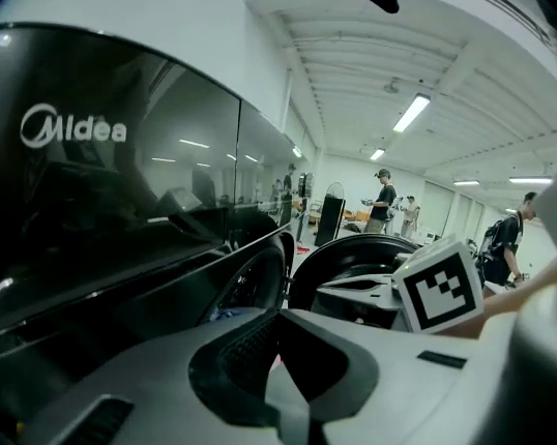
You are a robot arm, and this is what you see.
sensor-to-spot at pixel (365, 285) distance	0.2 m
the spot at pixel (262, 104) depth (from camera)	1.4 m
depth of the spot at pixel (321, 298)	0.2 m
depth reading for the spot at pixel (298, 125)	3.2 m
